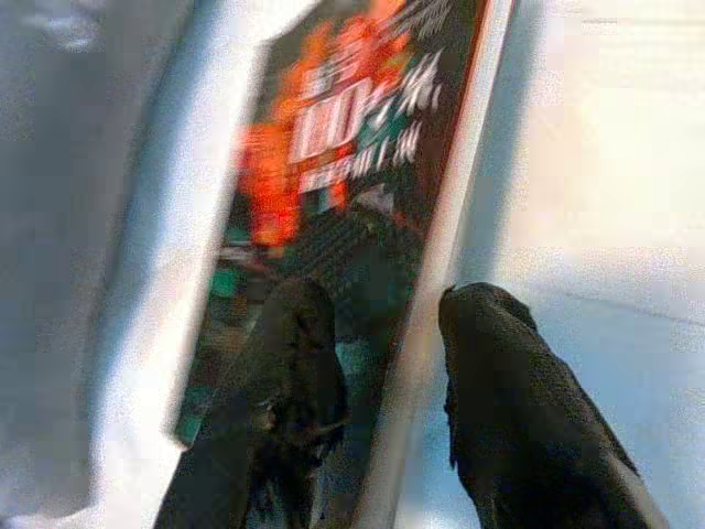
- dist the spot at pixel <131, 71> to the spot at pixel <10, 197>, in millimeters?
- Around 90 millimeters.
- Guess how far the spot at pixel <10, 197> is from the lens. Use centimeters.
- The camera is 20.4 centimeters from the spot at pixel <10, 197>.
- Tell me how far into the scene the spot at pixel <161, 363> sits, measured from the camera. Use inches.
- The camera is 9.6 inches from the spot at pixel <161, 363>.
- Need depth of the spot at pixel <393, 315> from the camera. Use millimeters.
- Close to 106 millimeters.
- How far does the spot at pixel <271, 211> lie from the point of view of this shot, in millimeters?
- It's about 187 millimeters away.
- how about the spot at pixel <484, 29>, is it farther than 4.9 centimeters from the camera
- Yep.
